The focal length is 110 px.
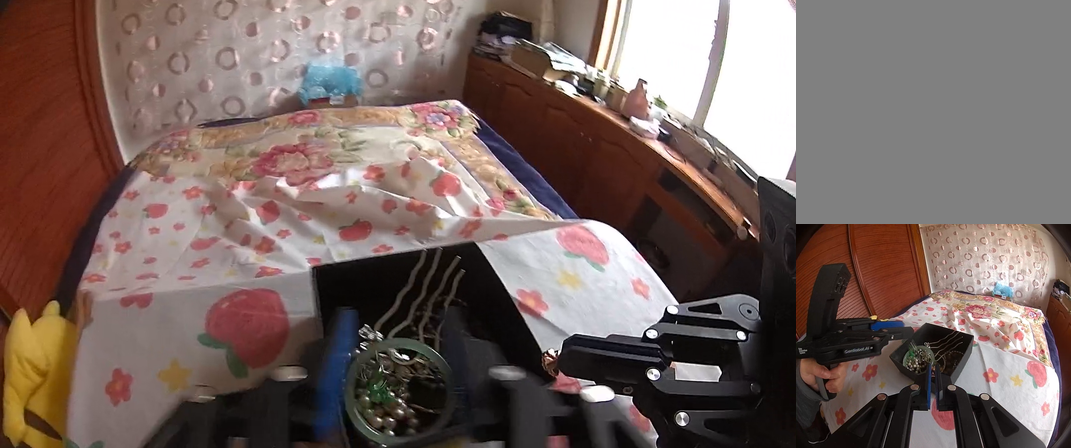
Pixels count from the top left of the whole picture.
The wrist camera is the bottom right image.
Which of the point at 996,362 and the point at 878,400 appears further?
the point at 996,362

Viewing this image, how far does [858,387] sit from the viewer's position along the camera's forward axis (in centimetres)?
20.9

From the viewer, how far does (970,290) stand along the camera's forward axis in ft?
5.857

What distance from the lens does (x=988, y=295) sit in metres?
1.626

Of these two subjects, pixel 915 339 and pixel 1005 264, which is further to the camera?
pixel 1005 264

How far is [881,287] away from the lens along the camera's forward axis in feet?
2.582

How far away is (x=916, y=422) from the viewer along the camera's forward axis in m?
0.146

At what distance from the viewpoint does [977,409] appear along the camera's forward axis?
0.063 meters

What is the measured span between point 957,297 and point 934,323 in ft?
2.112

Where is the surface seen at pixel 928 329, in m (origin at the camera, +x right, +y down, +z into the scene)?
(-0.011, -0.026, 0.266)

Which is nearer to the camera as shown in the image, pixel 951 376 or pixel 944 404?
pixel 944 404

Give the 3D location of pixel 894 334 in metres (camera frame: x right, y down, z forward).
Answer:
(-0.051, -0.008, 0.132)

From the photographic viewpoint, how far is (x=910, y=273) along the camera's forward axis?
1.001m

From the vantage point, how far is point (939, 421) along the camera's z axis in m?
0.143

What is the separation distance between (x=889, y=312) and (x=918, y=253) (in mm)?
1505

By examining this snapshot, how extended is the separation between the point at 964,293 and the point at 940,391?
1362 millimetres

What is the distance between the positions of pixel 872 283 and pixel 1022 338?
115.8 centimetres
